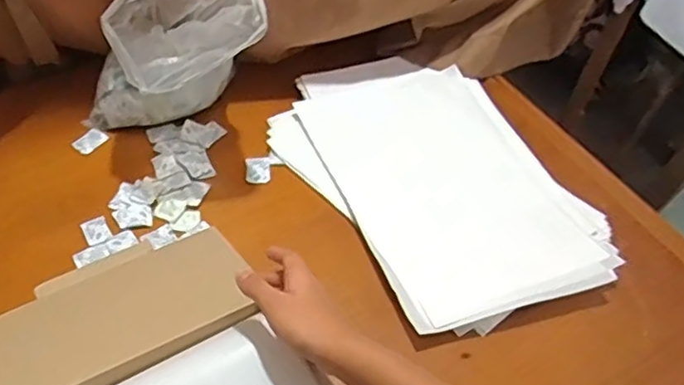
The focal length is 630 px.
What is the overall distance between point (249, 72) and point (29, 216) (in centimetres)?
37.6

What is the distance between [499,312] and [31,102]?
2.182 feet

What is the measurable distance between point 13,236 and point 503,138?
61.4 centimetres

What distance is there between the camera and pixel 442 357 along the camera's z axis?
2.151ft

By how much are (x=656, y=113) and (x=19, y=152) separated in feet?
4.769

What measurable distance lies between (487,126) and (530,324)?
11.09 inches

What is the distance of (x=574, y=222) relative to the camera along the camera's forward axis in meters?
0.773

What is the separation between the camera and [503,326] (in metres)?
0.678

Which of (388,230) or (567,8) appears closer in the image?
(388,230)

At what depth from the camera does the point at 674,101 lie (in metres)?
1.625

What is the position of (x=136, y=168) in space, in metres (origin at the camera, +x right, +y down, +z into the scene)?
(-0.261, -0.031, 0.762)

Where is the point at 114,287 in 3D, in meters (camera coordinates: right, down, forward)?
(-0.229, 0.095, 0.592)

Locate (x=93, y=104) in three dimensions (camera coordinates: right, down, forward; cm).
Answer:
(-33.6, -12.0, 80.9)

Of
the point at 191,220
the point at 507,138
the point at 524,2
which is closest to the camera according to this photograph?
the point at 191,220

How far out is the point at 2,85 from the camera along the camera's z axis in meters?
0.870

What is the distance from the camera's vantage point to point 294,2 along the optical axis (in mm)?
776

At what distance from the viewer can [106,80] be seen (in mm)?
776

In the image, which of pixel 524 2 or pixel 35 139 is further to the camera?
pixel 524 2

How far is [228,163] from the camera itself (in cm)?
79.0

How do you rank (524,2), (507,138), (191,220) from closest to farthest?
(191,220)
(507,138)
(524,2)

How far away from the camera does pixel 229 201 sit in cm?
75.4

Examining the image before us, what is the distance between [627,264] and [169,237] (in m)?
0.497
